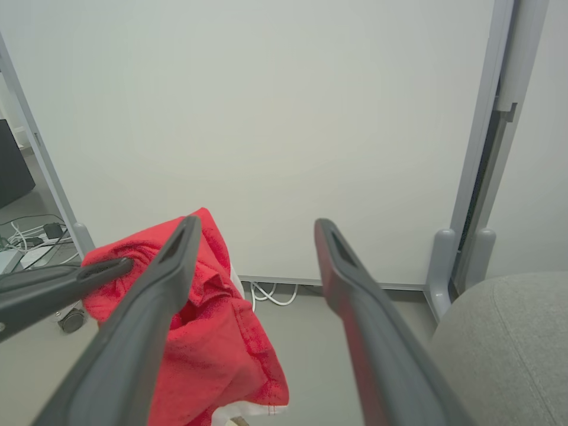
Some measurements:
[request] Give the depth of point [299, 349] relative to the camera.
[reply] Point [299, 349] sits about 68.7 cm away.
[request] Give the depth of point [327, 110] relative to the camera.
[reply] Point [327, 110] sits about 56.4 cm away.
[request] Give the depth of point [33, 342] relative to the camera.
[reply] Point [33, 342] sits about 71.7 cm away.
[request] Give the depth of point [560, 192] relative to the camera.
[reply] Point [560, 192] sits about 59.0 cm away.
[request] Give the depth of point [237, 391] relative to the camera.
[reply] Point [237, 391] sits about 20.4 cm away.
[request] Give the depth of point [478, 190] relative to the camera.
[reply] Point [478, 190] sits about 61.9 cm away.
